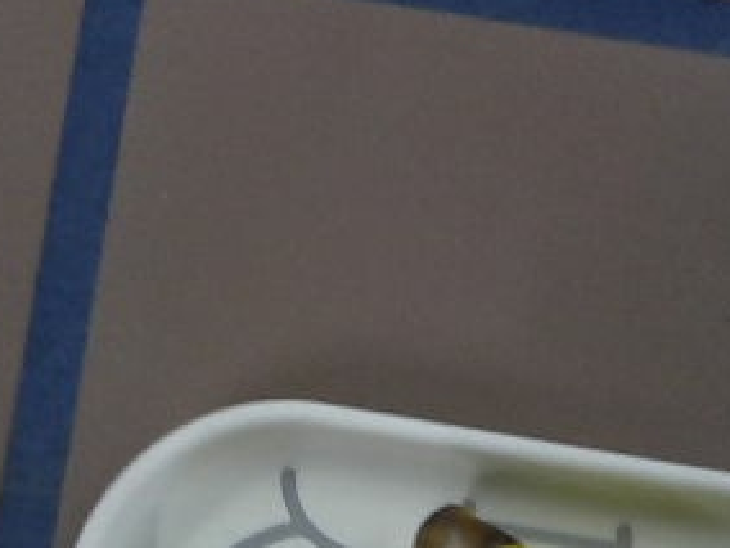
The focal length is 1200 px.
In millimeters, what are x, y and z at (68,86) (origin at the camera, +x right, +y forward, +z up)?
(-49, 202, 31)

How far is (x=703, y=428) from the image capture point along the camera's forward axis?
193 mm

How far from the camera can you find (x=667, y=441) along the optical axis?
0.634 ft

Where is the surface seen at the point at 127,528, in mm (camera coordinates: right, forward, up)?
(-37, 187, -39)

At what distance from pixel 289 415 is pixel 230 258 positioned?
0.029 meters

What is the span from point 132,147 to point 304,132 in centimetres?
2.9

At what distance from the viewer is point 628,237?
196 millimetres

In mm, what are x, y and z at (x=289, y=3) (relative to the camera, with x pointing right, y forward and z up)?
(-13, 201, 45)

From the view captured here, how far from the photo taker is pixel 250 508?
0.633 ft

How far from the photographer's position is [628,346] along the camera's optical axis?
0.639ft

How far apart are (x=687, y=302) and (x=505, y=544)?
0.173ft

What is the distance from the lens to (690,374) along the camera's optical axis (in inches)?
7.63

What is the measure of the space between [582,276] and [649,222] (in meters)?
0.014

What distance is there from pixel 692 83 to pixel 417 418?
72 millimetres

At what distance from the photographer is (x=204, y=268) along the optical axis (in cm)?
19.9

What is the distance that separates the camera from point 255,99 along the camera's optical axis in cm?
20.0

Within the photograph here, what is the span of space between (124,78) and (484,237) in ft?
0.215

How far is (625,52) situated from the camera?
198mm
